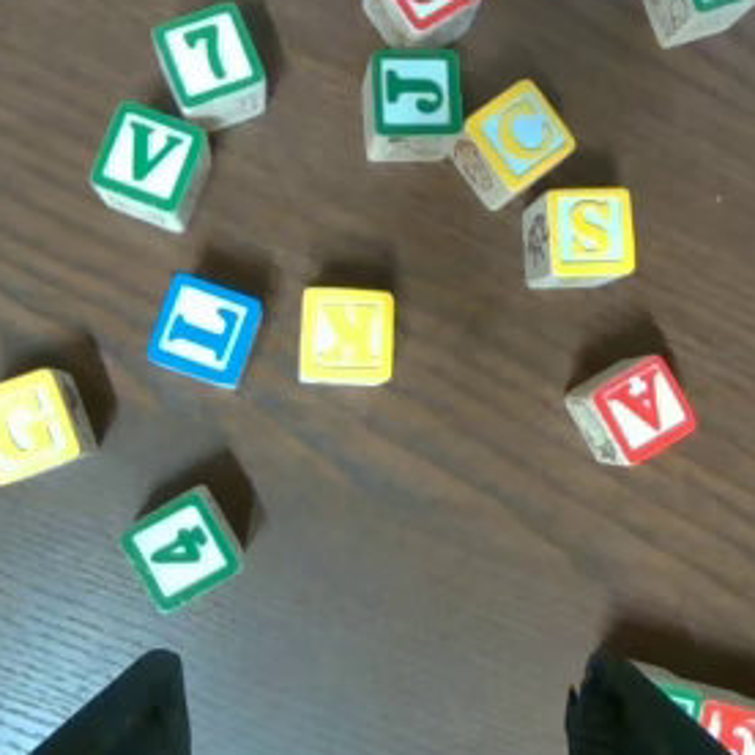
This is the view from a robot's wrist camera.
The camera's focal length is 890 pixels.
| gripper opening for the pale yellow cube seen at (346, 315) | 3.0 cm |
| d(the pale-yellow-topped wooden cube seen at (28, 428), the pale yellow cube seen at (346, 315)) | 10.7 cm |
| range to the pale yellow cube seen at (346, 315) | 29.4 cm |
